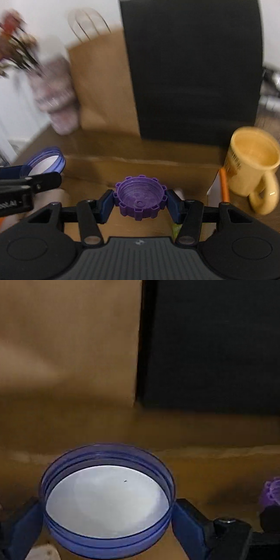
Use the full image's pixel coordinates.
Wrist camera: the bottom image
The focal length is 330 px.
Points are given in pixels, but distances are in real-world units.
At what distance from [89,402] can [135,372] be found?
0.218 feet

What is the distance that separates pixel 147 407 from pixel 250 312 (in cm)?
16.2

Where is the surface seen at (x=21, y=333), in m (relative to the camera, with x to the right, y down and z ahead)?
(-0.138, -0.103, 0.356)

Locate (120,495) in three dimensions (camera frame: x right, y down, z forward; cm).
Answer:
(-0.9, 3.6, 15.4)

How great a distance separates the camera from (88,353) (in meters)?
0.362

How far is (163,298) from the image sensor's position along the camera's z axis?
0.307m

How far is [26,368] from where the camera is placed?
1.225 feet

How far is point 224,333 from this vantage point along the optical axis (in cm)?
33.3

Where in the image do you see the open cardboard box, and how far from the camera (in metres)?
(219, 460), 0.250 metres

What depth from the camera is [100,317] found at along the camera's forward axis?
0.342 meters

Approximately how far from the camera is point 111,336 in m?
0.353

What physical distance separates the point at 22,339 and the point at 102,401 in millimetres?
122

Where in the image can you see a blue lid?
(107, 506)

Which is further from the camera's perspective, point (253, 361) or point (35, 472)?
point (253, 361)

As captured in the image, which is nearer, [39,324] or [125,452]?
[125,452]

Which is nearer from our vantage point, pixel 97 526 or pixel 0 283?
pixel 97 526

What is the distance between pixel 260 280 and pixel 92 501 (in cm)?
27.7

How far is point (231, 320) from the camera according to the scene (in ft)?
1.063

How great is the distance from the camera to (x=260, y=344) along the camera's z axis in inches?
13.48
